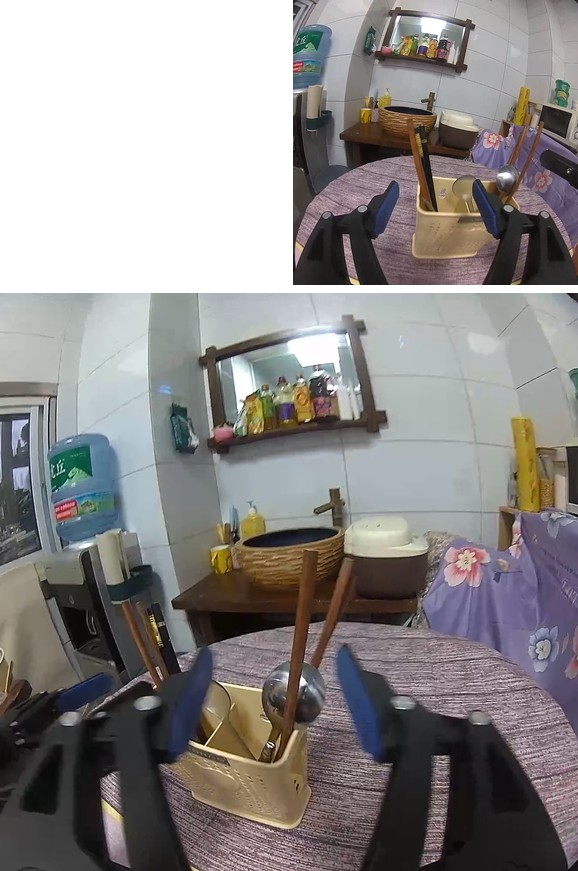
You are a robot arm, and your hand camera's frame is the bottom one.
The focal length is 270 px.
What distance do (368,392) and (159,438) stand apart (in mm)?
818

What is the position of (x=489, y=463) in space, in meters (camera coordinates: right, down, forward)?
(0.856, -0.493, 0.845)

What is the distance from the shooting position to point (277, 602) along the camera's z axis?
0.781 meters

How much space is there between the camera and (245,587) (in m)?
0.932

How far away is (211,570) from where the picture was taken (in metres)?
1.156

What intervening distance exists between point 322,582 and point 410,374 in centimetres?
94.9

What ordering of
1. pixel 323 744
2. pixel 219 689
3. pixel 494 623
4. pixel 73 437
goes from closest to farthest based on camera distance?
pixel 219 689, pixel 323 744, pixel 494 623, pixel 73 437

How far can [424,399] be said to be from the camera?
2.737ft

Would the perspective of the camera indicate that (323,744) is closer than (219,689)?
No

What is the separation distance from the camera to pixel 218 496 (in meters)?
1.207

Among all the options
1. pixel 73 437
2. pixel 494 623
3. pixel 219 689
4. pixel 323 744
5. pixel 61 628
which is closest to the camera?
pixel 219 689

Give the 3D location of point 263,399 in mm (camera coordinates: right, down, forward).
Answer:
(-93, -737, 928)

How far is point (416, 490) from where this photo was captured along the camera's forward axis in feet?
3.240

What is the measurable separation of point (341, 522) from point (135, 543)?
80.8 centimetres

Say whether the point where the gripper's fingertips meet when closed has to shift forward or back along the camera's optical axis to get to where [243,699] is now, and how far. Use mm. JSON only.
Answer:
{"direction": "forward", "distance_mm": 93}

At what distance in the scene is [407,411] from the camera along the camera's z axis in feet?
2.874

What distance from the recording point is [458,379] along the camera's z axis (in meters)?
0.742

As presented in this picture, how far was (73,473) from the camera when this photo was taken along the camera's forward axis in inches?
25.61

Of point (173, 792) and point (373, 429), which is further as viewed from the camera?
point (373, 429)

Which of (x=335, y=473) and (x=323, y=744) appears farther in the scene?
(x=335, y=473)

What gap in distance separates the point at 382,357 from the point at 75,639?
1734 millimetres

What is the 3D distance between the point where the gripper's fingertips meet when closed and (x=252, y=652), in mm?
423

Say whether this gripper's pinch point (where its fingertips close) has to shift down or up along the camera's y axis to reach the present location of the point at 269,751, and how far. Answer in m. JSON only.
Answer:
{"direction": "down", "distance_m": 0.095}

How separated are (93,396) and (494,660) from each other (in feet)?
5.193

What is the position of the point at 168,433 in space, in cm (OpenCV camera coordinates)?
(-44.6, -55.8, 84.0)

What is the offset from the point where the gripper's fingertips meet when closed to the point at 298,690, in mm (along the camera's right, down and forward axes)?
(11, 29, 27)

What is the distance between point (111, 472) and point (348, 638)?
99.3 cm
